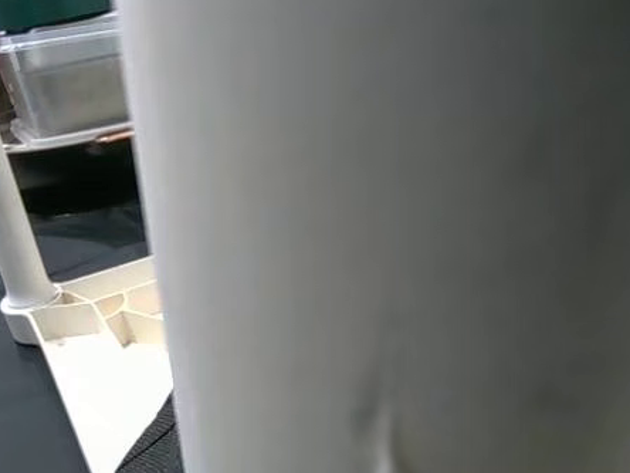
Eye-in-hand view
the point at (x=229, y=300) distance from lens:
4 centimetres
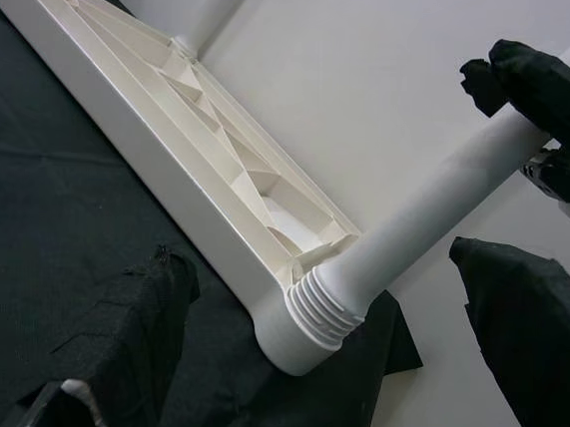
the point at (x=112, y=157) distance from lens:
31 centimetres
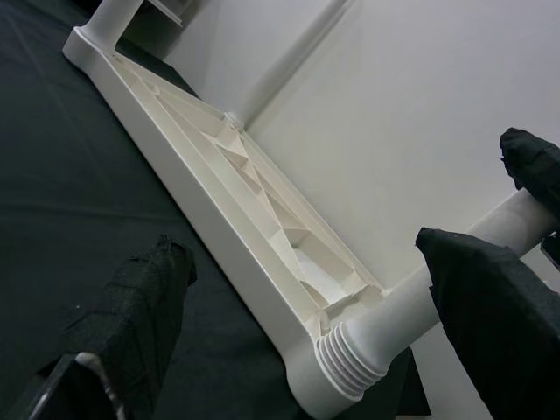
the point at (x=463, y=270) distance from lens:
8 centimetres
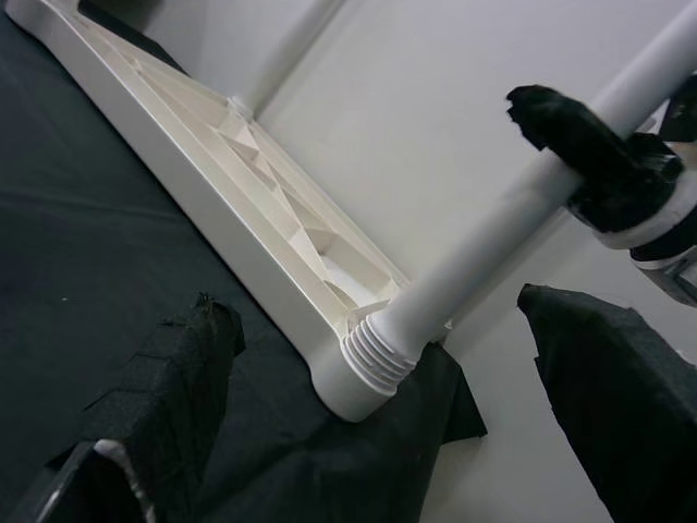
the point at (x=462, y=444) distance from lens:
66 centimetres
